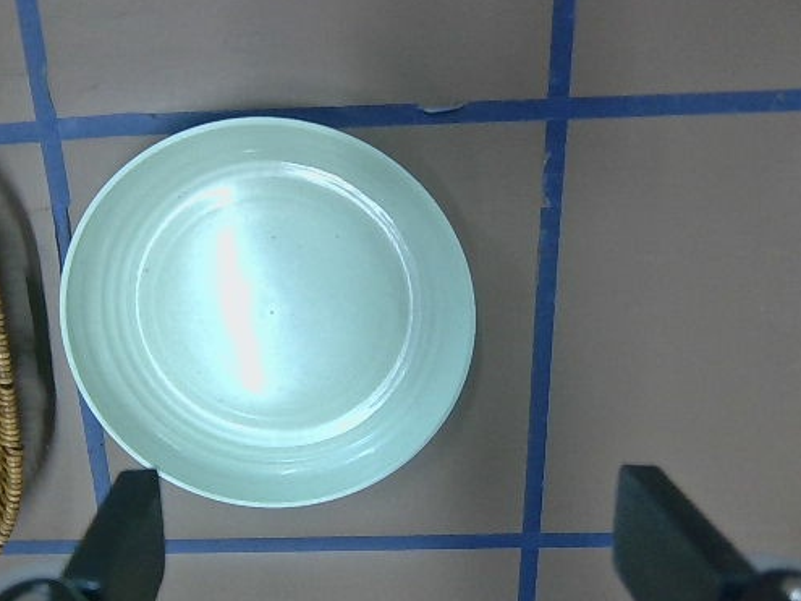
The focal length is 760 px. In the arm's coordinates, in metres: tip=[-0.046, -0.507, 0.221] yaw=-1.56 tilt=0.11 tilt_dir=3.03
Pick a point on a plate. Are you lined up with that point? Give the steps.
Plate: at (267, 298)
Spot straight below the gripper: (371, 245)
Error right in the image ≈ -0.051 m
Error up in the image ≈ -0.027 m
Image right, in the arm's axes = (cos(yaw), sin(yaw)) = (cos(-1.56), sin(-1.56)) = (0.011, -1.000)
Image up, in the arm's axes = (-sin(yaw), cos(yaw)) = (1.000, 0.011)
Move = error right * image right + error up * image up = -0.051 * (0.011, -1.000) + (-0.027) * (1.000, 0.011) = (-0.028, 0.051) m
New position = tip + move = (-0.046, -0.507) + (-0.028, 0.051) = (-0.074, -0.456) m
Length of the move = sqrt((-0.028)^2 + 0.051^2) = 0.058 m
Lined up (within 0.02 m)? 0.058 >= 0.02, so no
